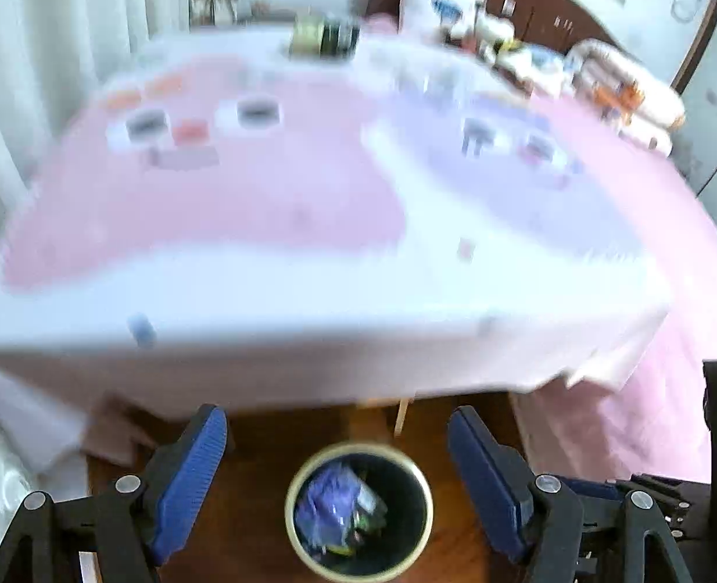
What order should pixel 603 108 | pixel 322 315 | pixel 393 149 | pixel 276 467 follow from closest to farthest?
pixel 322 315 → pixel 393 149 → pixel 276 467 → pixel 603 108

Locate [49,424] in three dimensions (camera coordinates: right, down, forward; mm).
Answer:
(-277, 113, 216)

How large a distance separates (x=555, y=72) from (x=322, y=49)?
4.534 feet

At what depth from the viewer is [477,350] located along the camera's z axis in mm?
272

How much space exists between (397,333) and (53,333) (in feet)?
0.745

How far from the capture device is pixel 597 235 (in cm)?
31.9

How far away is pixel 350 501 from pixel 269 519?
245 mm

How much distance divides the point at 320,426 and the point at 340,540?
31.4 centimetres

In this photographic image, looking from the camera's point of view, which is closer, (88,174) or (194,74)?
(88,174)

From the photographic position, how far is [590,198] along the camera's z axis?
362 mm

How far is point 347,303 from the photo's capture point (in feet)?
0.710

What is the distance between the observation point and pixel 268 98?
0.331 meters

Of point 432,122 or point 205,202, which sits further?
point 432,122

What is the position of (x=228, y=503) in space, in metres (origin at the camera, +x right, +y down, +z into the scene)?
(-0.277, 0.455, 0.642)

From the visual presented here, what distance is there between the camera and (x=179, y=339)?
191 mm

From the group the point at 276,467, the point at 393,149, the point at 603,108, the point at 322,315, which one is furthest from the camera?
the point at 603,108

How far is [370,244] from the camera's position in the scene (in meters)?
0.239

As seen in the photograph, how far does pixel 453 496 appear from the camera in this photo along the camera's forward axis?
2.442 ft

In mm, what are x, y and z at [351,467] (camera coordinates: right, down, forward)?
(-10, 307, 579)

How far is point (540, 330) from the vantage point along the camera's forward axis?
0.879 feet

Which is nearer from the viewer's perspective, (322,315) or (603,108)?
(322,315)

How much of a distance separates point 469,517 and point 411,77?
2.987 ft

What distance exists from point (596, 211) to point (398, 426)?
24.56 inches
